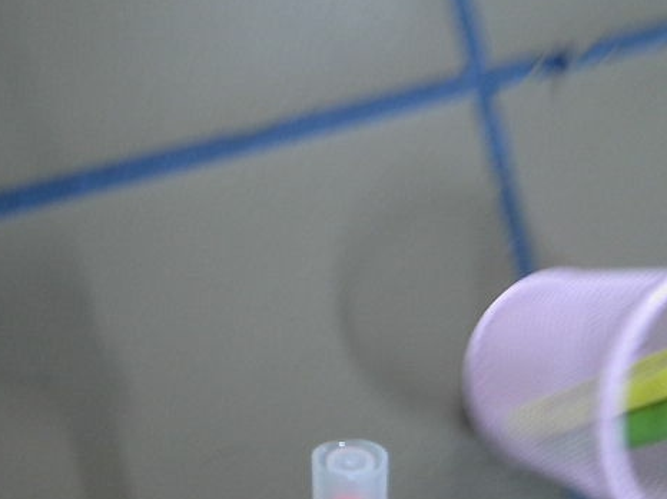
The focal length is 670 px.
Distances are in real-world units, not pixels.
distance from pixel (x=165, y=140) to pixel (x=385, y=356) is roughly one hundred fourteen millimetres
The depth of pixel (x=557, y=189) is two hundred sixty-nine millimetres.
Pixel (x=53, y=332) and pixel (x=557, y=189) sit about one hundred ninety-eight millimetres from each other.
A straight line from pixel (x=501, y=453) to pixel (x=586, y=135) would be one hundred thirty-one millimetres long.
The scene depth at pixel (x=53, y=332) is two hundred twenty-seven millimetres.
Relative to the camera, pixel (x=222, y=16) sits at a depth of two hundred forty millimetres.
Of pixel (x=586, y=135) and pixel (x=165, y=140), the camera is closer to pixel (x=165, y=140).
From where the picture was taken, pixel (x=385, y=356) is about two hundred fifty-three millimetres away.
